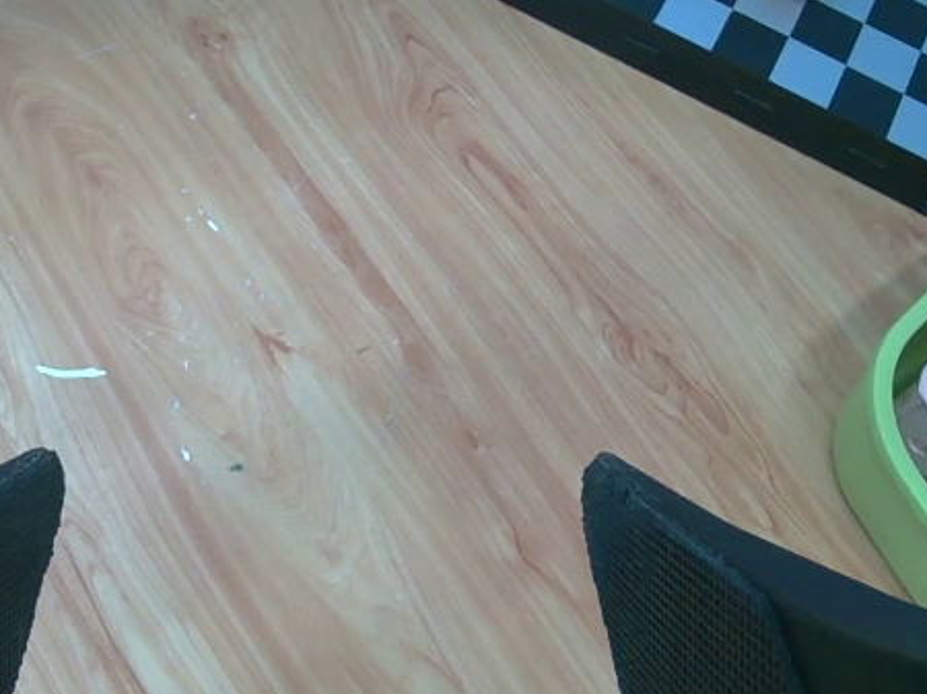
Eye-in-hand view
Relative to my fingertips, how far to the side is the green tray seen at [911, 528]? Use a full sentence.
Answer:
The side-to-side move that centers the gripper on the green tray seen at [911, 528] is 25.1 cm right.
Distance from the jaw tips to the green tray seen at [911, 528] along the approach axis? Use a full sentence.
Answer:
Looking down the gripper's axis, the fingertips are behind the green tray seen at [911, 528] by 11.3 cm.
